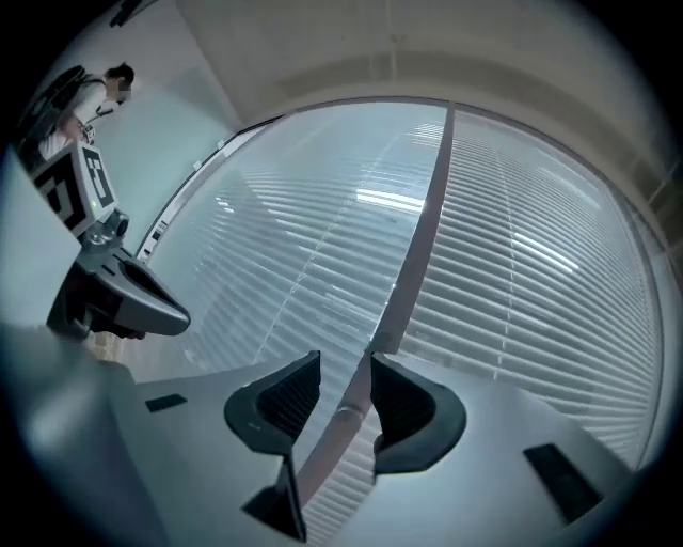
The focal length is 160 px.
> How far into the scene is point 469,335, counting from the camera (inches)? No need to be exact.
6 inches
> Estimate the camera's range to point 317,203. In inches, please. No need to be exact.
13 inches
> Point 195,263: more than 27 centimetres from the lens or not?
Yes
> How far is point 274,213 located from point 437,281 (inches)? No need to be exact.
15 inches
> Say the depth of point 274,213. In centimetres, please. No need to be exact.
36 centimetres
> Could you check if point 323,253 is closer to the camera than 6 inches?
No
